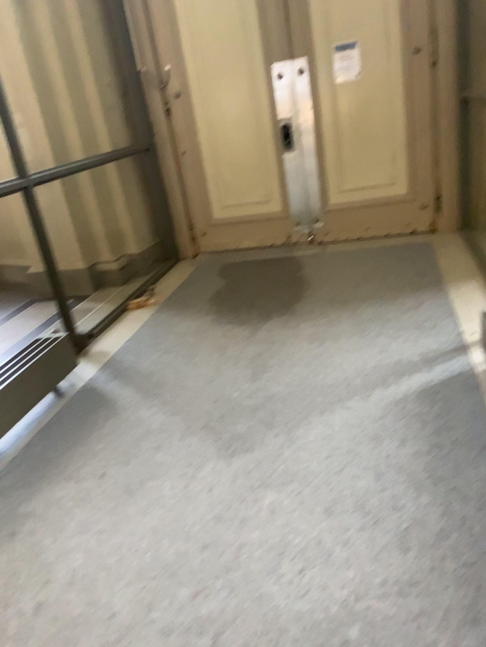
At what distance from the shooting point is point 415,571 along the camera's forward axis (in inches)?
63.6

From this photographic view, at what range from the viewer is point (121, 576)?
1.77 metres

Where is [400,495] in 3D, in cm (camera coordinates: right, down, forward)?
(56, 62, 192)

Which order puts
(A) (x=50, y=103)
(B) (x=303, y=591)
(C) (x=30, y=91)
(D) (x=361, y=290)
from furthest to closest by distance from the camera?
1. (A) (x=50, y=103)
2. (C) (x=30, y=91)
3. (D) (x=361, y=290)
4. (B) (x=303, y=591)

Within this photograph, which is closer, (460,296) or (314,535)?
(314,535)

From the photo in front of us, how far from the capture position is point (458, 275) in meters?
3.76

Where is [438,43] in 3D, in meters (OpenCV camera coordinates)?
(1.56, -2.24, 4.30)

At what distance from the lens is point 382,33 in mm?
4336

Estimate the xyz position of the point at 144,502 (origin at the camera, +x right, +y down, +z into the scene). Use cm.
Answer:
(-39, 71, 209)

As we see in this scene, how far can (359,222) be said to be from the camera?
4.98 m

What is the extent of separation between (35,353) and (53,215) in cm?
217

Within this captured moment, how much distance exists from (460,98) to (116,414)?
3.70 metres

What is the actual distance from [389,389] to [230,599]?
1319mm

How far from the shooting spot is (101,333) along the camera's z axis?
3883 millimetres

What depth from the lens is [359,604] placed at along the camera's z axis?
154 centimetres

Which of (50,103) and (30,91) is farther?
(50,103)

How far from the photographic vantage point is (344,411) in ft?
8.11

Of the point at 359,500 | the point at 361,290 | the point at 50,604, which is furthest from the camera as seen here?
the point at 361,290

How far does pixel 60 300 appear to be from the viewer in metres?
3.51

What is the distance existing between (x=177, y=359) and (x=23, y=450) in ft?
3.39

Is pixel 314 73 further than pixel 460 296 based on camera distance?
Yes

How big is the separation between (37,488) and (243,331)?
5.35 feet

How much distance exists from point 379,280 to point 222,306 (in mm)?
1181
